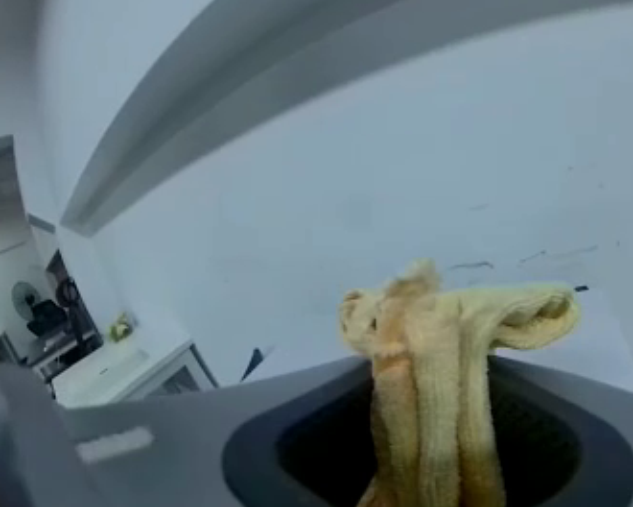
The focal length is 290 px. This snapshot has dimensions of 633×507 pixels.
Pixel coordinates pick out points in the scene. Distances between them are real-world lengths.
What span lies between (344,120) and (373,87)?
76mm

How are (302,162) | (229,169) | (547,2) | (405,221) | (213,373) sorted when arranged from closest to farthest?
(547,2)
(405,221)
(302,162)
(229,169)
(213,373)

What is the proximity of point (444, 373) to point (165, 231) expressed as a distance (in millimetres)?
1105

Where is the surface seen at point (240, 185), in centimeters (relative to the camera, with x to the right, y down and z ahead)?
(-17.7, -15.1, 69.2)

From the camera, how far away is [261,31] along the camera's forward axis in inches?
19.37

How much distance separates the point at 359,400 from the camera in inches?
3.47

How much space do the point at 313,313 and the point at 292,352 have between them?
0.306 metres

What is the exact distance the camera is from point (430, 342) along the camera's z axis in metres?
0.084

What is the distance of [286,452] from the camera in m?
0.067

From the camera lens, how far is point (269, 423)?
0.071 meters

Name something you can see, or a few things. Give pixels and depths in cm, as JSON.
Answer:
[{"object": "cloth", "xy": [430, 408], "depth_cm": 8.1}]

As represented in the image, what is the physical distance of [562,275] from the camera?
13.24 inches

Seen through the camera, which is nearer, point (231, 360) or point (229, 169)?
point (229, 169)

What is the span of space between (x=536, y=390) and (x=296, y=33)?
23.48 inches

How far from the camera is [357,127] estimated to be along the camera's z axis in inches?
18.01

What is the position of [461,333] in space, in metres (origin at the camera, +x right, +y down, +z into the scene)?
(0.045, 0.027, 0.085)

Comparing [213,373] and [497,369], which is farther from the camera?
[213,373]

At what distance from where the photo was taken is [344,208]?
537 mm
